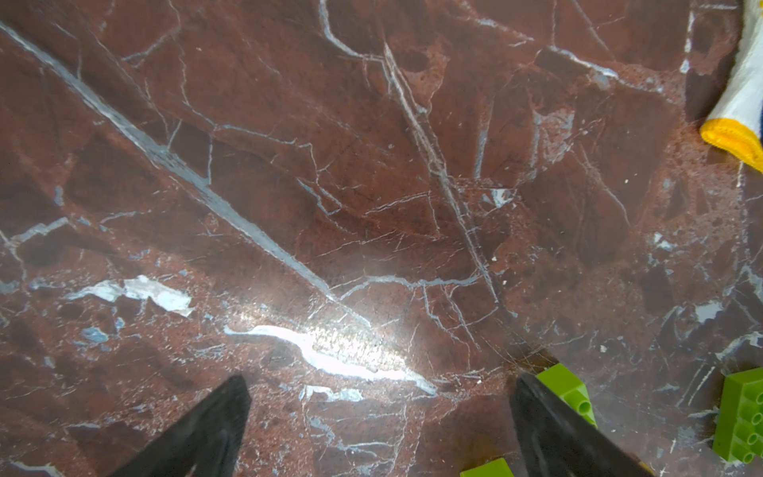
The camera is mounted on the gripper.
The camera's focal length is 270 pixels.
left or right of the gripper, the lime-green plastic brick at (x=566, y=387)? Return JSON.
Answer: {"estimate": "right"}
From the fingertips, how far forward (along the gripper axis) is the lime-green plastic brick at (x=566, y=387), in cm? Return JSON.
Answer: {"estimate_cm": 4.2}
